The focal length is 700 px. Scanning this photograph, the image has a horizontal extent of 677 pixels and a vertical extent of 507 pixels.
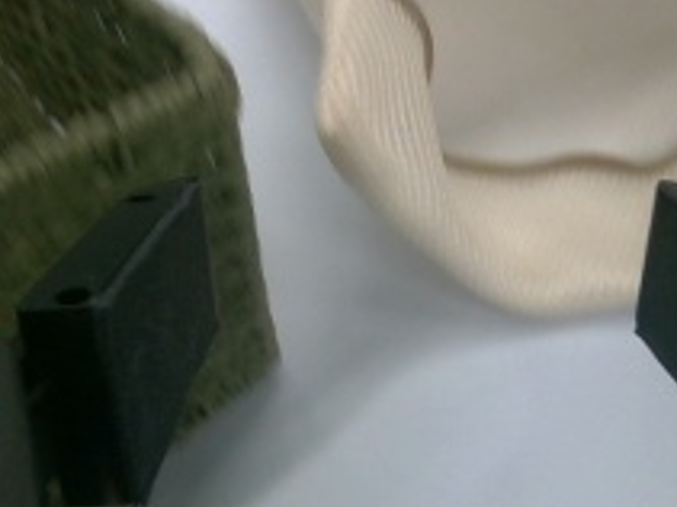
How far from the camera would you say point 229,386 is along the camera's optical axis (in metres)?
0.217

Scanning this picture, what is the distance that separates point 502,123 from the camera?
0.304 meters

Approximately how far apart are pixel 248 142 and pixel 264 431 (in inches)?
5.37

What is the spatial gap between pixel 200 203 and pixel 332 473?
0.135 meters

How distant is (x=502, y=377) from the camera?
0.238 metres

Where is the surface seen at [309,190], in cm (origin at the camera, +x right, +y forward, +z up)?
(-1.1, 29.2, 2.6)

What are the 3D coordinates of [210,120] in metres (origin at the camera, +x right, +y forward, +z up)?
(-0.026, 0.144, 0.027)

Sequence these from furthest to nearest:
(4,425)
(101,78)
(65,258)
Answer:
(101,78), (65,258), (4,425)

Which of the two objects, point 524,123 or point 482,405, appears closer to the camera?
point 482,405

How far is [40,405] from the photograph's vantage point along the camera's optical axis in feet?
0.252

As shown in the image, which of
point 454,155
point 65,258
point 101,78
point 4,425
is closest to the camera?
point 4,425

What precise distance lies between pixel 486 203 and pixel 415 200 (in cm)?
7.5

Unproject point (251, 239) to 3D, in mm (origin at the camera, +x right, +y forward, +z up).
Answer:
(-22, 180, 4)

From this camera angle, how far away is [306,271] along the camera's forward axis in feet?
0.874

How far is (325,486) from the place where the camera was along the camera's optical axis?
0.701 ft

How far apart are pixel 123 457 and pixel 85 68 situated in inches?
6.43

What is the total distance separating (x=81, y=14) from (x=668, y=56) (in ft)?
0.926

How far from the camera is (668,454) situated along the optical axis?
0.221m

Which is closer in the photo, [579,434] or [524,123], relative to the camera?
[579,434]

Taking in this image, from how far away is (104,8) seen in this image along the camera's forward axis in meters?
0.170

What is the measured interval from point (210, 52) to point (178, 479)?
13.2cm

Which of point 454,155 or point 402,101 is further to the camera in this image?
point 454,155

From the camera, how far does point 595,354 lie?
9.60 inches
